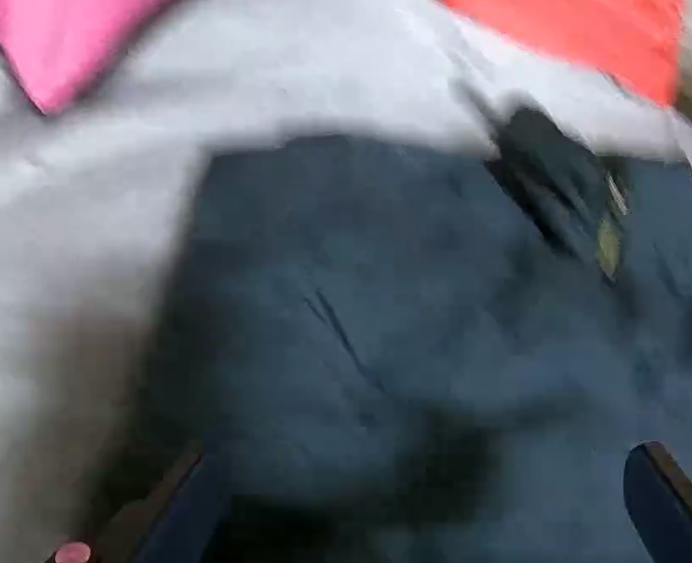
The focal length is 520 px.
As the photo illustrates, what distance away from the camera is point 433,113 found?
0.417m

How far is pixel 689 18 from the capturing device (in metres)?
0.692

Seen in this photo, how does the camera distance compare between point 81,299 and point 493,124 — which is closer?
point 81,299

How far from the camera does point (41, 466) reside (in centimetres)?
18.0

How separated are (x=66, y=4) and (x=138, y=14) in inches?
2.34

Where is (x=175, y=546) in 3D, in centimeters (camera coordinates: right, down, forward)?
(-3.3, 4.8, 8.4)

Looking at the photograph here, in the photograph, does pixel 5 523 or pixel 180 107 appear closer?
pixel 5 523

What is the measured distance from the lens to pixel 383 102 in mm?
411

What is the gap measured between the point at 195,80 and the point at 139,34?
7.9 centimetres

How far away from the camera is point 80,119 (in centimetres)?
32.6

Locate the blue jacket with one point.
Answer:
(462, 332)

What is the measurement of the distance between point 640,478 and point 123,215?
279 mm

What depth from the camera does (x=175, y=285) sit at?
21.6 centimetres

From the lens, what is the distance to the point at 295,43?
42.1cm

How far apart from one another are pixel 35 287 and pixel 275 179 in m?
0.139

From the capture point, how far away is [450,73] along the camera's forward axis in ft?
1.510

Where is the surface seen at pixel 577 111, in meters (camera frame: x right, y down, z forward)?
(0.227, -0.174, 0.465)

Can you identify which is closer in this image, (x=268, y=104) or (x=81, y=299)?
(x=81, y=299)
